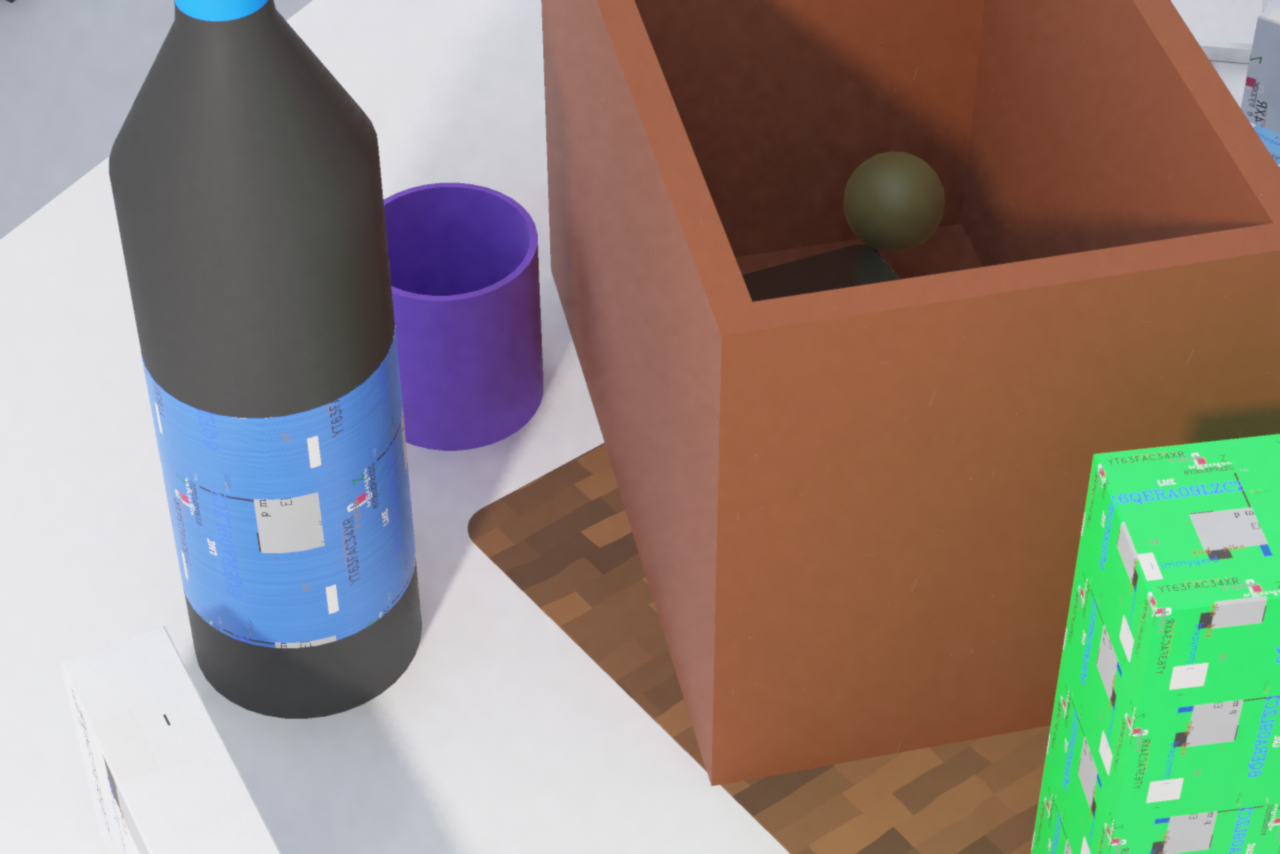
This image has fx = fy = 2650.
Input: In terms of distance to the camera, which is greater: the mug at pixel 471,336 or pixel 306,121?
A) the mug at pixel 471,336 B) pixel 306,121
Output: A
Input: I need to know: is pixel 817,249 over 50 cm from the camera?
A) Yes B) No
Output: A
Input: Find the depth of the ball at pixel 894,202.
A) 110.6 cm B) 65.2 cm C) 187.6 cm
Output: A
Input: 50 cm — is pixel 160,491 closer than that to the camera?
A) Yes B) No
Output: B
Input: Which would the camera see as farther away: pixel 369,658 or pixel 48,7?
A) pixel 48,7 B) pixel 369,658
Output: A
Input: how about pixel 664,294, is it farther than 200 cm from the camera
A) No B) Yes
Output: A
Input: Pixel 1098,70 is how far from the camera?
A) 99.3 cm B) 156.2 cm
Output: A
